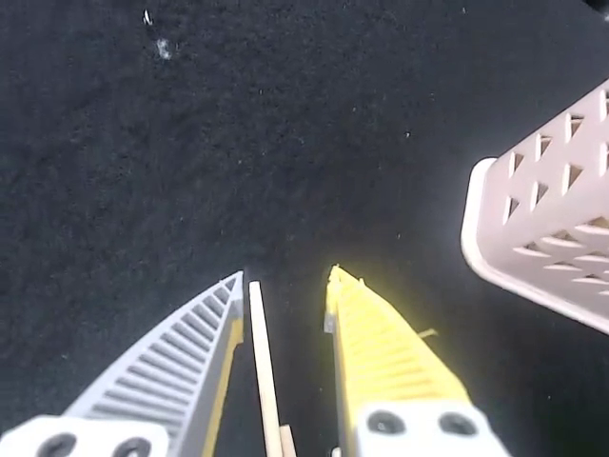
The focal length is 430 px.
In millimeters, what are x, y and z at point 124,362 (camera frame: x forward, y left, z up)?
(94, 36, -30)

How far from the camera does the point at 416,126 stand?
0.244m

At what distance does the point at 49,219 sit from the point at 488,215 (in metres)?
0.198

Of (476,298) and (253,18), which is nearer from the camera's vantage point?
(476,298)

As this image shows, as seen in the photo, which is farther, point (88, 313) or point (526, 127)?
point (526, 127)

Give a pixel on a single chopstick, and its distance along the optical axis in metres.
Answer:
(259, 352), 0.172 metres

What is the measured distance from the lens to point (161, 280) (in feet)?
0.574

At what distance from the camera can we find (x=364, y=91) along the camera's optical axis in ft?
0.802

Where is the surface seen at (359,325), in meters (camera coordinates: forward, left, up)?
(0.112, -0.017, -0.027)

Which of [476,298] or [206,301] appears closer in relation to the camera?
[206,301]

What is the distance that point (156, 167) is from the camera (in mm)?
194

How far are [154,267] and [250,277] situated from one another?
39 mm

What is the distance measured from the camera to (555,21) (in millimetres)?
320

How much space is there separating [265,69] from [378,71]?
0.068 meters

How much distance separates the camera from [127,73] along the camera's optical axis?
0.208m

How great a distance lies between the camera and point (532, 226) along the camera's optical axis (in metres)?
0.181

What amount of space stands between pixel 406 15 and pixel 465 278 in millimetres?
174

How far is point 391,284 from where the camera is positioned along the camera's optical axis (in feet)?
0.660
